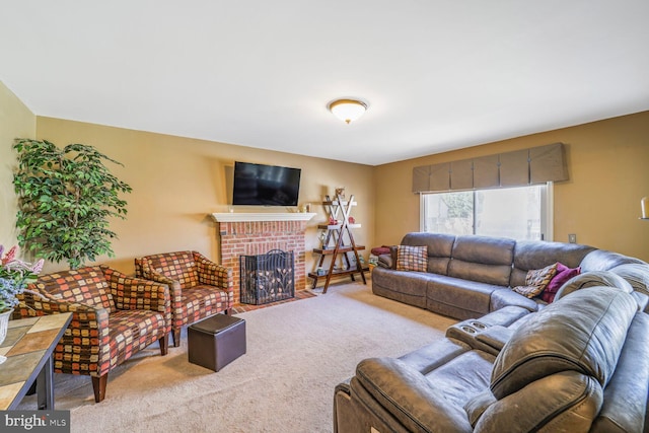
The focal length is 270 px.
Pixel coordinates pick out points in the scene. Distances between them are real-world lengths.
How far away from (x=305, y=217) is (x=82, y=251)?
2.91 metres

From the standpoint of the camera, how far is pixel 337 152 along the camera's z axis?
4.70 metres

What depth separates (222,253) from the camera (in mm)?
3951

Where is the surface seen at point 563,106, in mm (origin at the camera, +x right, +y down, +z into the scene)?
(2402, -1101, 2723)

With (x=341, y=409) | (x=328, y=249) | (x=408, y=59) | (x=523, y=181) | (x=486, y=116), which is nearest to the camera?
(x=341, y=409)

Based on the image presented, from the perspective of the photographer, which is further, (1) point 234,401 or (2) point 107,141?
(2) point 107,141

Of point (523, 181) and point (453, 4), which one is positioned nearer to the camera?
point (453, 4)

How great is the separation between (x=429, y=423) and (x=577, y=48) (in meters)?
2.37

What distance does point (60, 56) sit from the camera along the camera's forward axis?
1814 millimetres

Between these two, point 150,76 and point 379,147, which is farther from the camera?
point 379,147

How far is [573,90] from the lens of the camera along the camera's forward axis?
236 centimetres

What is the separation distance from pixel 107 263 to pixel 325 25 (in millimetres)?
3417

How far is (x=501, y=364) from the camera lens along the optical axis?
0.93 meters

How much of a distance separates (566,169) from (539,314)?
3.35 meters

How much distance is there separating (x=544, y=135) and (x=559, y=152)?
326mm

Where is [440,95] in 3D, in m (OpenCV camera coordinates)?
(1.05, -1.09, 2.45)

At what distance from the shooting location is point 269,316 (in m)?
3.53

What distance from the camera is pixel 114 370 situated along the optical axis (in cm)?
234

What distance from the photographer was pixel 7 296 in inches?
50.1

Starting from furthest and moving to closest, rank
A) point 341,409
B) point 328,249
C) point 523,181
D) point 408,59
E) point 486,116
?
point 328,249
point 523,181
point 486,116
point 408,59
point 341,409

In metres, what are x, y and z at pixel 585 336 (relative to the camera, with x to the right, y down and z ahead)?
(0.80, 0.37, 0.83)

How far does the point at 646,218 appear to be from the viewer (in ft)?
7.36

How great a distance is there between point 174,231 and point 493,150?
15.5 feet
